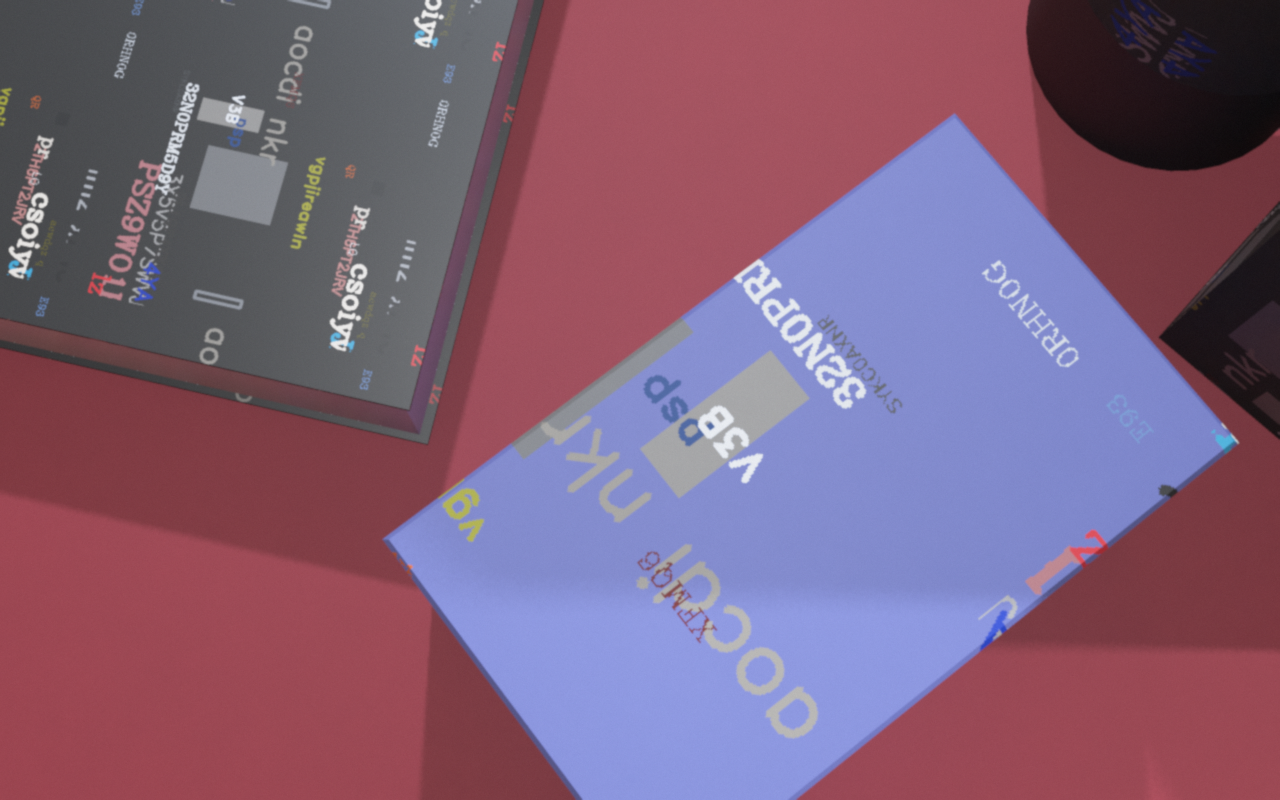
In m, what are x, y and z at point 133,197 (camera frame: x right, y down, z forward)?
(-0.094, -0.038, 0.328)

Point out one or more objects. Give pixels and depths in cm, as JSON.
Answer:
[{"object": "box", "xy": [811, 492], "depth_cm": 27.4}]

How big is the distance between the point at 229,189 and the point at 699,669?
0.132 m

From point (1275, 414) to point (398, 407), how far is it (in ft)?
0.556

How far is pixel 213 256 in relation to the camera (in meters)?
0.326

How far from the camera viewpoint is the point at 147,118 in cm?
33.2

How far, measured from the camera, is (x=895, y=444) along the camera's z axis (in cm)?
27.6

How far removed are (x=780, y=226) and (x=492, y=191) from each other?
6.0 cm

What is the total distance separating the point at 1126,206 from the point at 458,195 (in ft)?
0.454

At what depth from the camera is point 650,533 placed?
0.893 ft

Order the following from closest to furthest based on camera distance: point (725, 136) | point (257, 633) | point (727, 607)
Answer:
point (727, 607) → point (257, 633) → point (725, 136)

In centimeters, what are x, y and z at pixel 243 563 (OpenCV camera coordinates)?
(-7.8, 3.2, 34.5)

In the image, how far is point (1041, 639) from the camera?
0.343 m

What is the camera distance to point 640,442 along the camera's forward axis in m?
0.275

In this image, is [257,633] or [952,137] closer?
[952,137]

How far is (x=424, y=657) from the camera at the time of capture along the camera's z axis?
34.1 cm

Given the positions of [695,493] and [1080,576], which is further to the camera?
[1080,576]

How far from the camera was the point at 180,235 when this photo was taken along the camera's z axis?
327 mm
